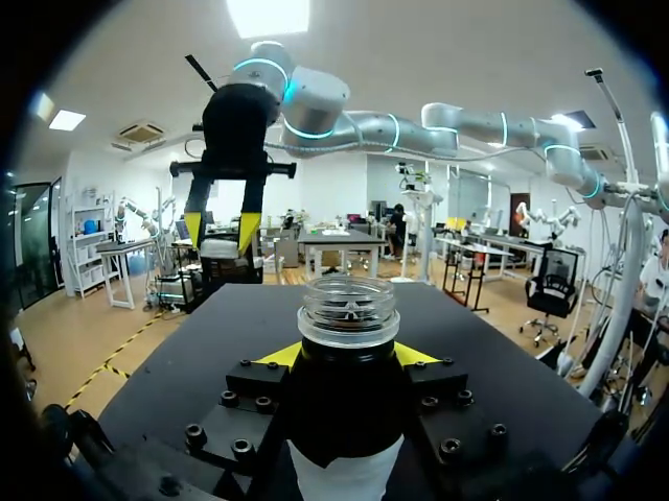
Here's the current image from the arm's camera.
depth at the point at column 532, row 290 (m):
1.69
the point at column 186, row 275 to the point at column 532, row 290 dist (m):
3.84
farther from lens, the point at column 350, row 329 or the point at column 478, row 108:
point at column 478, row 108
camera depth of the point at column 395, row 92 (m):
2.08
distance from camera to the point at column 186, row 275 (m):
2.10
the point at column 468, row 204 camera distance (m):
4.47
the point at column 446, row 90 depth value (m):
1.82
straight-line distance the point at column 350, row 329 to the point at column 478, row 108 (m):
3.29
